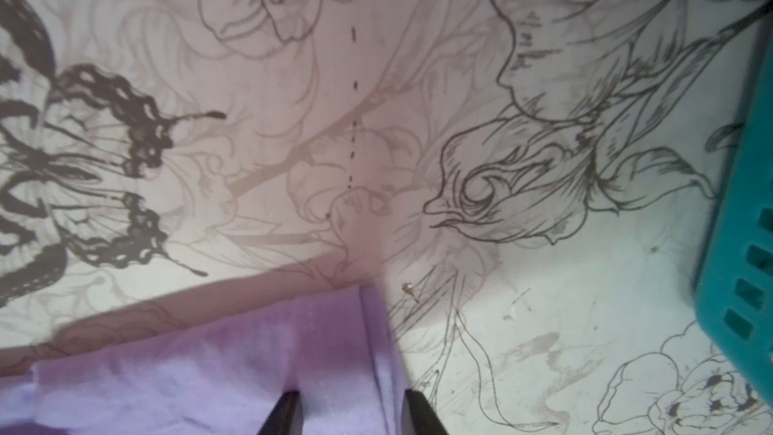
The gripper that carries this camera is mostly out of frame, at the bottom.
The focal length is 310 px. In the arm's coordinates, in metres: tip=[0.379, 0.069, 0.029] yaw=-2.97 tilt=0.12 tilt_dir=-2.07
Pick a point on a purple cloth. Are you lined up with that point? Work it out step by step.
Purple cloth: pixel (122, 431)
Spot straight below the gripper: (352, 389)
Error right in the image ≈ -0.082 m
Error up in the image ≈ -0.021 m
Image right, in the arm's axes = (cos(yaw), sin(yaw)) = (cos(-2.97), sin(-2.97)) = (-0.985, -0.171)
Image up, in the arm's axes = (-sin(yaw), cos(yaw)) = (0.171, -0.985)
Move = error right · image right + error up · image up = -0.082 · (-0.985, -0.171) + (-0.021) · (0.171, -0.985) = (0.077, 0.035) m
Goal = tip + move = (0.379, 0.069) + (0.077, 0.035) = (0.456, 0.104) m
Distance to move = √(0.077² + 0.035²) = 0.085 m
Lined up (within 0.02 m)? 0.085 ≥ 0.02, so no
